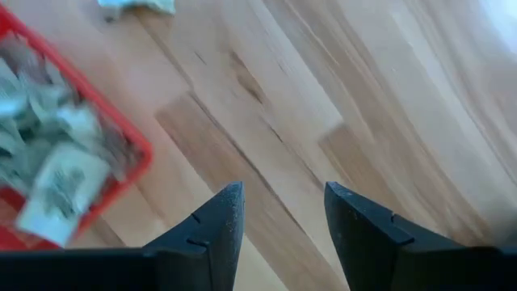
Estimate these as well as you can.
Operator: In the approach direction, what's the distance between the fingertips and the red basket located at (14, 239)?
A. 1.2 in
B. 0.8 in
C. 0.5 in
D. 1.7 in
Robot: D
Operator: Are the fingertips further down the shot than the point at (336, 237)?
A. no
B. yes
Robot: A
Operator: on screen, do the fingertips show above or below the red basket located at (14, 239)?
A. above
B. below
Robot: A
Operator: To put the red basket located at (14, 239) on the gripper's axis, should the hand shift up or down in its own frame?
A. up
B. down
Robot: B
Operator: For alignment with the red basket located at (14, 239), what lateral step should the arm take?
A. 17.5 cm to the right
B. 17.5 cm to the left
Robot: B
